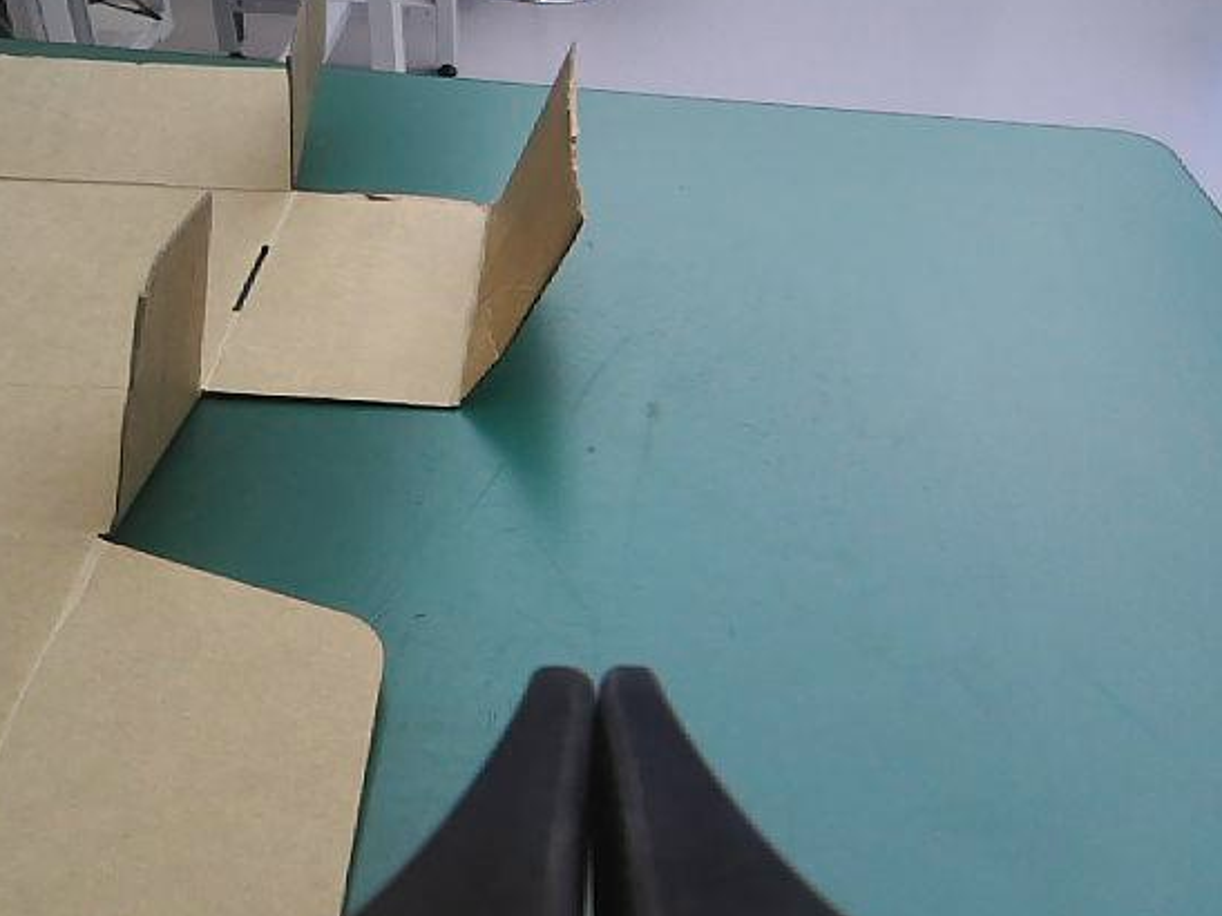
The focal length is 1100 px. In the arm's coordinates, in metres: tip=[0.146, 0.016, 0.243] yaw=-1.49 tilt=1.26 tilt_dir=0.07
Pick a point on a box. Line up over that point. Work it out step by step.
Box: pixel (94, 821)
Where the gripper would land: below the image
Offset right in the image: about -0.126 m
Offset up in the image: about 0.093 m
Image right, in the arm's axes = (cos(yaw), sin(yaw)) = (cos(-1.49), sin(-1.49)) = (0.081, -0.997)
Image up, in the arm's axes = (-sin(yaw), cos(yaw)) = (0.997, 0.081)
Move = offset right * image right + offset up * image up = -0.126 * (0.081, -0.997) + 0.093 * (0.997, 0.081) = (0.083, 0.133) m
Target = tip + move = (0.146, 0.016) + (0.083, 0.133) = (0.229, 0.149) m
Length of the move = sqrt(0.083^2 + 0.133^2) = 0.157 m
Already lined up (within 0.02 m)? 0.157 >= 0.02, so no
